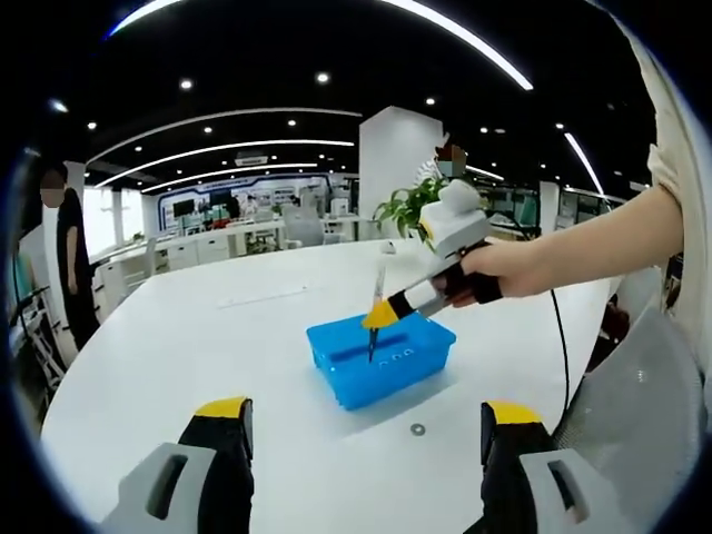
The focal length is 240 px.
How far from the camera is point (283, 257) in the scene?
938 millimetres

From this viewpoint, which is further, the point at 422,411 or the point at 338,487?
the point at 422,411

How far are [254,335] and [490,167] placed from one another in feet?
18.596

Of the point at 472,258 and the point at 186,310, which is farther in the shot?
the point at 186,310

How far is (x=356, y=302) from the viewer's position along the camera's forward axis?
0.523 meters

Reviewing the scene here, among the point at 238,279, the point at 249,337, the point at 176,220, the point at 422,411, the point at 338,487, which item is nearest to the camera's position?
the point at 338,487

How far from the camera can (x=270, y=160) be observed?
428.3 centimetres

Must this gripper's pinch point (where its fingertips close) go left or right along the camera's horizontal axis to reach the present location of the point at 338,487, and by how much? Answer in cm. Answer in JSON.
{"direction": "left", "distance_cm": 3.1}

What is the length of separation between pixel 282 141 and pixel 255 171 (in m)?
0.935

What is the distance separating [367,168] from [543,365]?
3644 millimetres

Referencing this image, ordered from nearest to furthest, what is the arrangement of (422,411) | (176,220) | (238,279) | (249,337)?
1. (422,411)
2. (249,337)
3. (238,279)
4. (176,220)

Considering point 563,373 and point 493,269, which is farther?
point 563,373

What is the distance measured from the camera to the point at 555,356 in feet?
0.979

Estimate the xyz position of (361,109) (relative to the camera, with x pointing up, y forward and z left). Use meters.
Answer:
(2.904, 2.950, 0.149)

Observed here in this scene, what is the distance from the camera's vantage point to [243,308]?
47.8 cm

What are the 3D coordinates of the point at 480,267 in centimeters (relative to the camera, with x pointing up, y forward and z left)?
(2.3, 21.5, -10.9)

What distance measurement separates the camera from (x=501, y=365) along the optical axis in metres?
0.301

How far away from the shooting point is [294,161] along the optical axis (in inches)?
174.56

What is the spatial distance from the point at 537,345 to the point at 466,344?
0.470 feet

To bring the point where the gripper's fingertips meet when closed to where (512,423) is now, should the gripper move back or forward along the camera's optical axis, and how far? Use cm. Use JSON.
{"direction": "back", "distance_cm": 4.2}

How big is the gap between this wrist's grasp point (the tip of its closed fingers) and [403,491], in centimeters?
12.0

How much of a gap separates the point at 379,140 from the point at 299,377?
11.514 feet

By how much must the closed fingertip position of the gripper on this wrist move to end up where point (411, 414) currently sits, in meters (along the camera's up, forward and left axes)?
(-0.079, 0.117, -0.042)

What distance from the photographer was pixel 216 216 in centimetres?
416.6

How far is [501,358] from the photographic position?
31.5 cm

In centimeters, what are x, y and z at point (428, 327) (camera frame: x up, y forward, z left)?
(-5.4, 33.1, -8.5)

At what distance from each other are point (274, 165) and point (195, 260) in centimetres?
338.3
